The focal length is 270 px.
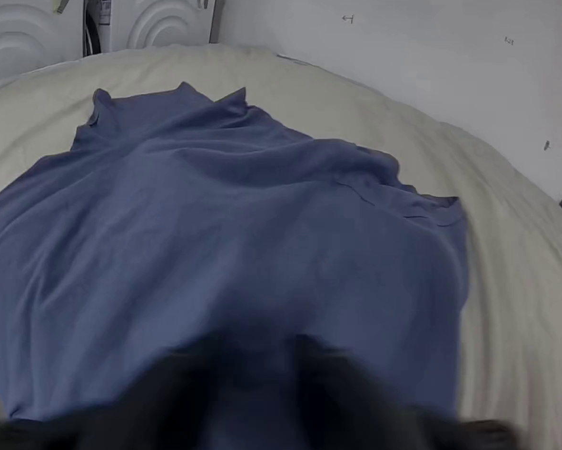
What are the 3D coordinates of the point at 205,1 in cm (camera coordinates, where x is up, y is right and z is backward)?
(97.9, -29.9, -88.1)

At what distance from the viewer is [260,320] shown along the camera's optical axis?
125mm

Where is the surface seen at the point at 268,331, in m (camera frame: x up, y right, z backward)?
(-0.051, -0.005, -0.124)

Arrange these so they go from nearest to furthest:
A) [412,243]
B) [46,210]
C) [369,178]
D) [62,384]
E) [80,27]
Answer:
[62,384]
[46,210]
[412,243]
[369,178]
[80,27]

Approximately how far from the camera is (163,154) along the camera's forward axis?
19.4 centimetres

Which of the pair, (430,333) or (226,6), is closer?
(430,333)

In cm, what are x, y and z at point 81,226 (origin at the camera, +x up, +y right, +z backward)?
(-0.2, -13.1, -14.7)

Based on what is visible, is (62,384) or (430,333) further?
(430,333)

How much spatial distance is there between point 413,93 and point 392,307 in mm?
1081

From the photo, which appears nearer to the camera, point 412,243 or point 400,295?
point 400,295

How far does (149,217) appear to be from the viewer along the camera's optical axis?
15.3 cm

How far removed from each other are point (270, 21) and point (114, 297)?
133.0 cm

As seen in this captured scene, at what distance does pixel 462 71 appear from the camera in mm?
799

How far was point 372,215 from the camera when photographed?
0.214 meters

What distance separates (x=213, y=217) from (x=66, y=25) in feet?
2.831

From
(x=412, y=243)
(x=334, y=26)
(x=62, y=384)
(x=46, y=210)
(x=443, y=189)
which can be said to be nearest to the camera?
(x=62, y=384)

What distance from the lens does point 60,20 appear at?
1.424ft

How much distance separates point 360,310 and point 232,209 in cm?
9.8

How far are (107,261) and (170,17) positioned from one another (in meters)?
1.102

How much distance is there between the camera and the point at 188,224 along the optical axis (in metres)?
0.150

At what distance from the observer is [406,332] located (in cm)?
14.7

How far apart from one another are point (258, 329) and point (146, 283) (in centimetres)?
6.1

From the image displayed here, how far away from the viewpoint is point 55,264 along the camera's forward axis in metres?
0.123
